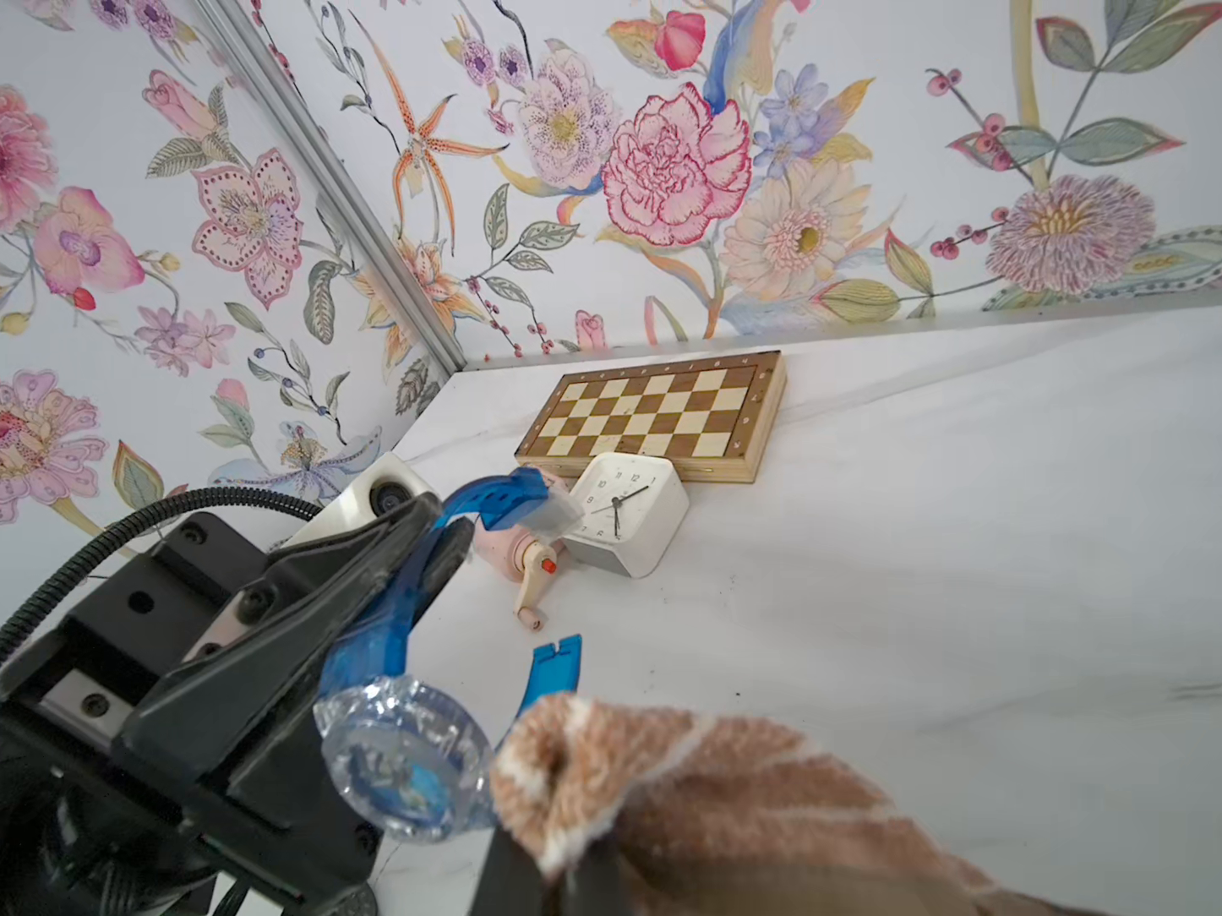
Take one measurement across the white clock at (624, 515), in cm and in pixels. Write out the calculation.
Actual span ≈ 9.5 cm
Edges: (610, 570), (641, 455)
Span in the image = √((641 - 610)² + (570 - 455)²) = 119 px
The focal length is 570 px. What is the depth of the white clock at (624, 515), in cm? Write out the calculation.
Distance = focal length · actual span / span in the image = 570 · 9.5 / 119 = 45.5 cm
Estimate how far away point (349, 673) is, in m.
0.122
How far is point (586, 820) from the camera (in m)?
0.075
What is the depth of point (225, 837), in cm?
13.3
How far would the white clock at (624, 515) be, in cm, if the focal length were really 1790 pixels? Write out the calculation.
Distance = focal length · actual span / span in the image = 1790 · 9.5 / 119 = 142.9 cm
